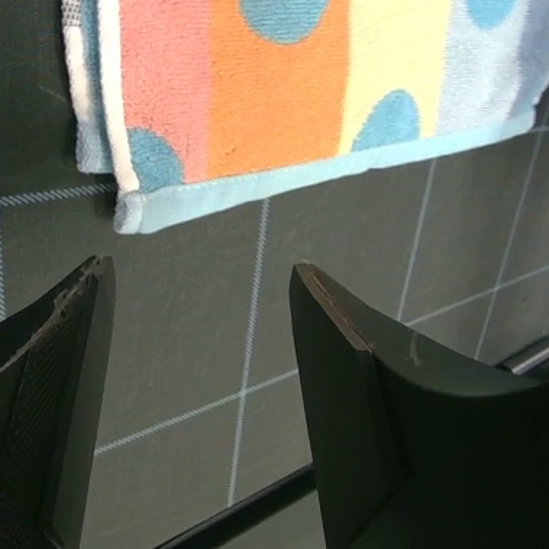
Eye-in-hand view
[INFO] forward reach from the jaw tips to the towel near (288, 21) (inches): 3.5
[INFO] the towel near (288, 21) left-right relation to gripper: right
